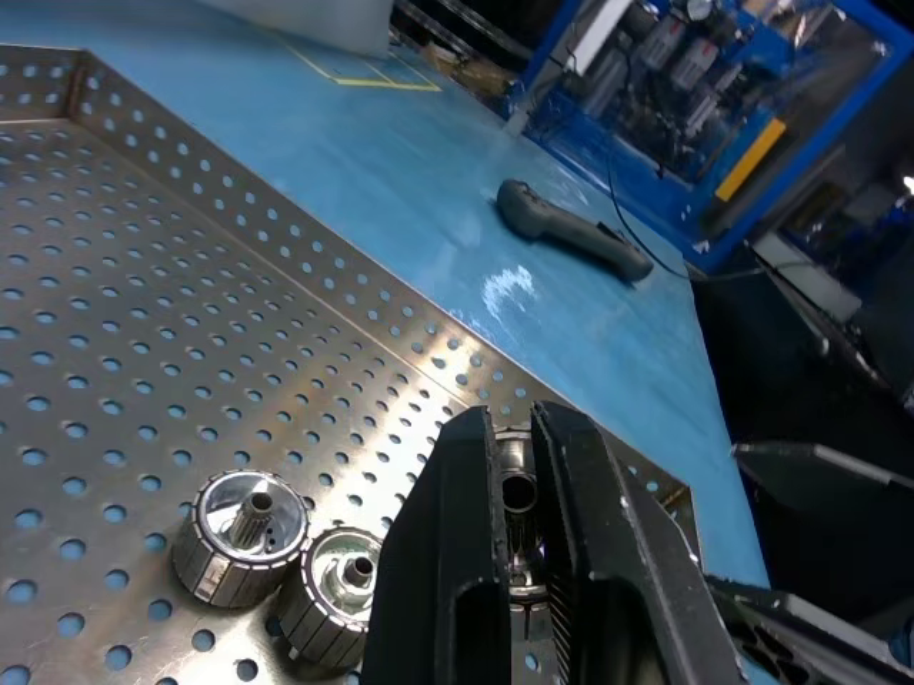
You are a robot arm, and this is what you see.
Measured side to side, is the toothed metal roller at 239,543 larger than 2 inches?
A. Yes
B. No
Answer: B.
